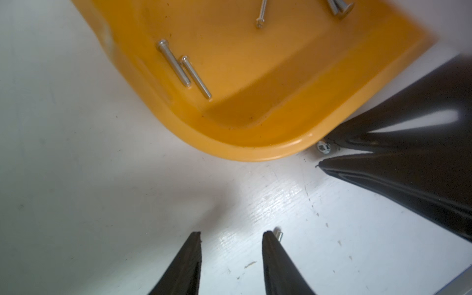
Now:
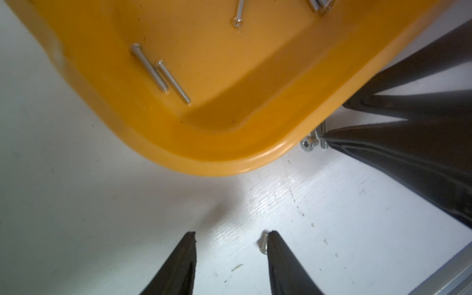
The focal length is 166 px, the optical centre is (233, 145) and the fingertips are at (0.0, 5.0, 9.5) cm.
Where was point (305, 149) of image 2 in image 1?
[320, 151]
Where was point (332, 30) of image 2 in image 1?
[350, 33]
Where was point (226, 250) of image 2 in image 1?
[239, 246]
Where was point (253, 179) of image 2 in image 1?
[269, 176]
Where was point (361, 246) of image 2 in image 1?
[375, 250]
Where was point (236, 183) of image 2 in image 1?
[252, 179]
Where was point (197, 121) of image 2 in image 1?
[216, 116]
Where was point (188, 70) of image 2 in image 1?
[210, 67]
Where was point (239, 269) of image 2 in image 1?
[252, 266]
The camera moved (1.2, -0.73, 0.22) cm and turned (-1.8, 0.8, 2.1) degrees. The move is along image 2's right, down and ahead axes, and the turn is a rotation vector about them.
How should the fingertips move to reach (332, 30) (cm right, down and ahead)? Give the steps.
In image 1: (350, 33)
Lens distortion: small
Without the rotation = (350, 33) rotated by (1.8, -0.8, -2.1) degrees = (345, 22)
Shift in x = 345 - 332 = 13 px
Pixels from centre = 345 - 233 = 112 px
Depth = (focal length × move right - pixels from centre × move ahead) / shift = (166 × 1.2 - 112 × 0.22) / 13 = (199.2 - 24.64) / 13 = 174.56 / 13 = 13.4 cm
Right of the camera ≈ 8.0 cm
Down from the camera ≈ -8.8 cm
Offset = (right, down, depth) - fingertips = (8.0, -8.8, 13.4) - (0.0, 5.0, 9.5) = (8.0, -13.8, 3.9) cm
Between the fingers? no
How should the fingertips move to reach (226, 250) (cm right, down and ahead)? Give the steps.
In image 1: (239, 246)
Lens distortion: small
Without the rotation = (239, 246) rotated by (1.8, -0.8, -2.1) degrees = (240, 239)
Shift in x = 240 - 226 = 14 px
Pixels from centre = 240 - 233 = 7 px
Depth = (focal length × move right - pixels from centre × move ahead) / shift = (166 × 1.2 - 7 × 0.22) / 14 = (199.2 - 1.54) / 14 = 197.66 / 14 = 14.1 cm
Right of the camera ≈ -0.7 cm
Down from the camera ≈ 8.4 cm
Offset = (right, down, depth) - fingertips = (-0.7, 8.4, 14.1) - (0.0, 5.0, 9.5) = (-0.7, 3.4, 4.6) cm
Between the fingers? no
